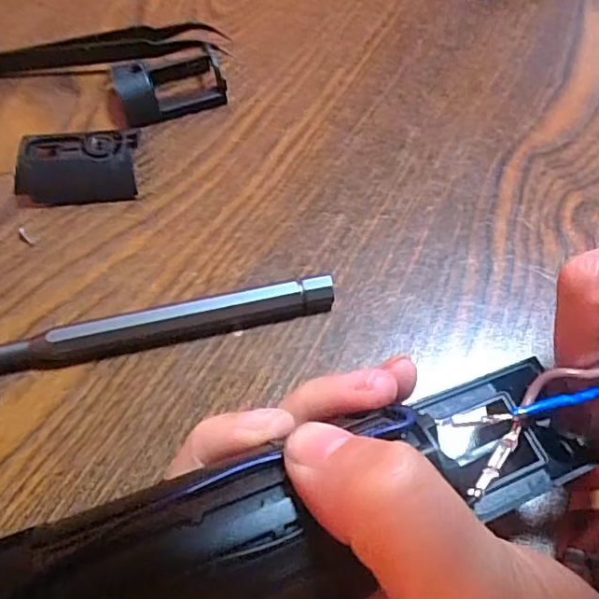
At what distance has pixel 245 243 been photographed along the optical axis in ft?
0.716

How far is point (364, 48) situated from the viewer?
278mm

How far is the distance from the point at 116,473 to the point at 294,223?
0.106 meters

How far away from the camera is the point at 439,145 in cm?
24.4

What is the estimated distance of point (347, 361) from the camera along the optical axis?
192 millimetres

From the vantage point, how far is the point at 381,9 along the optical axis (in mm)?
296

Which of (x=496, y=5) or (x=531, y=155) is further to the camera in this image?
(x=496, y=5)

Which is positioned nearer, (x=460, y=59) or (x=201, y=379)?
(x=201, y=379)

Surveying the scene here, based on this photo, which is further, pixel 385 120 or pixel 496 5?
pixel 496 5

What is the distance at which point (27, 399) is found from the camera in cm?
18.6

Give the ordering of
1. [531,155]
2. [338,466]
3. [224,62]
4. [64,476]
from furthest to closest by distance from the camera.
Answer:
1. [224,62]
2. [531,155]
3. [64,476]
4. [338,466]

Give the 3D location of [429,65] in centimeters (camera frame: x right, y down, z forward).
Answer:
(5.9, -10.6, 27.1)

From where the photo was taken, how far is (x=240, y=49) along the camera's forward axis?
10.89 inches

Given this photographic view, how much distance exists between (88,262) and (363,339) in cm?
10.1

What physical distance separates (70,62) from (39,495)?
186 millimetres

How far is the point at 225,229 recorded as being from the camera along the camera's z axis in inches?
8.71

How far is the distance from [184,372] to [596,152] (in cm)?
18.6

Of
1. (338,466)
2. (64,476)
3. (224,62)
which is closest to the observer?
(338,466)

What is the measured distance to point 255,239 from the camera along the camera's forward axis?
8.64 inches

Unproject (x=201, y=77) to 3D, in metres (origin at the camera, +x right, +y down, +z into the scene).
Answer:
(-0.043, -0.097, 0.266)

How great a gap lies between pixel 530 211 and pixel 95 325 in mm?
162

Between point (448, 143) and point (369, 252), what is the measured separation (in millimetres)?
66

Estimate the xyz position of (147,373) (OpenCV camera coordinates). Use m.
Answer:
(-0.048, 0.024, 0.191)
